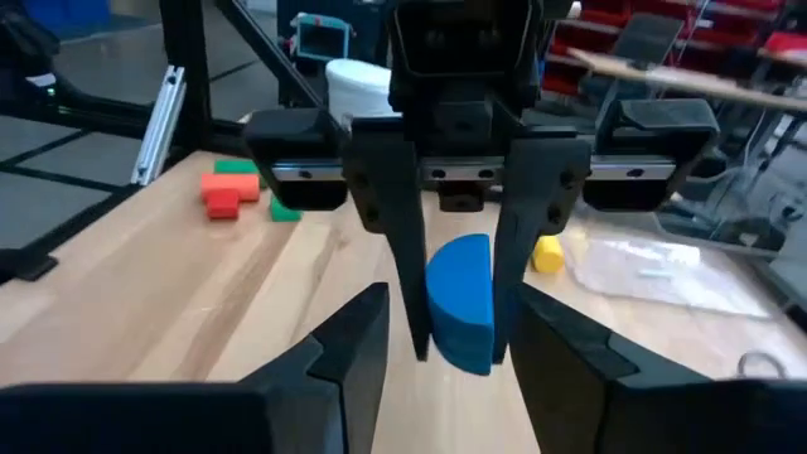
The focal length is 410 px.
Counting only the direction the gripper points, the small blue block near x=458, y=269 is ahead of the jaw tips by 35 millimetres.
The left-right offset of the red block near x=222, y=197 with respect to the end effector is 205 millimetres to the left.
Depth-wise, along the approach, the red block near x=222, y=197 lies in front of the fingers by 318 millimetres.
